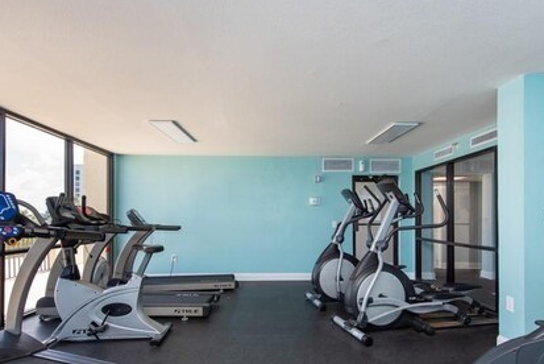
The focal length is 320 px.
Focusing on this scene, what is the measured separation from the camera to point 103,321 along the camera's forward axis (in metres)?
3.21

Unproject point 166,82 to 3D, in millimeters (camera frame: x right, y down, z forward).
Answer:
(-925, -858, 2989)

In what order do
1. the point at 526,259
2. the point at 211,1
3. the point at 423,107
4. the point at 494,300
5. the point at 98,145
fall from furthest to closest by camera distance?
1. the point at 98,145
2. the point at 494,300
3. the point at 423,107
4. the point at 526,259
5. the point at 211,1

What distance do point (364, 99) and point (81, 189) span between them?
516cm

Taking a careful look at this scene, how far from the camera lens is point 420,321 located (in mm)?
3408

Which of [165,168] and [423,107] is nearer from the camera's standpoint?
[423,107]

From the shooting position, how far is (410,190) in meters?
6.28

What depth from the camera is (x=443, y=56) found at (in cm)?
246

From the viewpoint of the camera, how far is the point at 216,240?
6.20 meters

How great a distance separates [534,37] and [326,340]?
9.86 feet

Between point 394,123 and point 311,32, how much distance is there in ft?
7.75

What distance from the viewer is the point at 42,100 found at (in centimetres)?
352

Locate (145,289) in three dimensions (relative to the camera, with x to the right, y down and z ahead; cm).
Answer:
(-201, 175, 506)

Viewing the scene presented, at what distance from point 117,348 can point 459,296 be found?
376 centimetres

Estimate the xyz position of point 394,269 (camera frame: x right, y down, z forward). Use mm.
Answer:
(1422, 1027, 3560)

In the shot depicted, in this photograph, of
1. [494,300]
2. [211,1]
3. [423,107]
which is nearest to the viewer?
[211,1]

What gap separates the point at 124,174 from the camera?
6.27 m

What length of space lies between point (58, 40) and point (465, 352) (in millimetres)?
4148

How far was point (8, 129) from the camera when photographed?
12.9ft

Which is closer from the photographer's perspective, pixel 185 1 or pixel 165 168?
pixel 185 1

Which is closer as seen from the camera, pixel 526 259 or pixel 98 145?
pixel 526 259

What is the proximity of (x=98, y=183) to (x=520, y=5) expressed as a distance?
643 cm

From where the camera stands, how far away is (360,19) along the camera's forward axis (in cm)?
203
